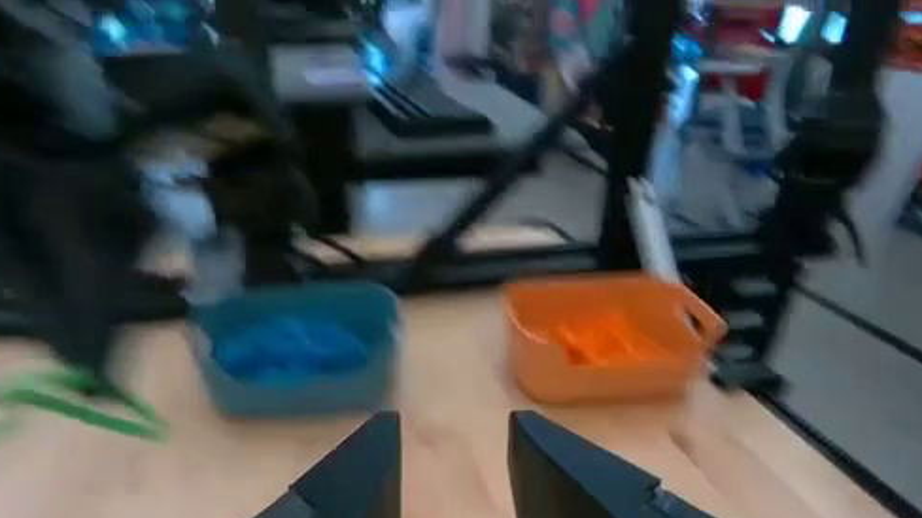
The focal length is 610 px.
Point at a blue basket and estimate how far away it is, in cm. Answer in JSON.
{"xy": [356, 305], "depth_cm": 50.7}
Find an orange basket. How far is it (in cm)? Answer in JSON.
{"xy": [654, 307], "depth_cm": 50.6}
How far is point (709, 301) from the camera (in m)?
0.691
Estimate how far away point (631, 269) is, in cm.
63.9
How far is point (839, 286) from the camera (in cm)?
244.9
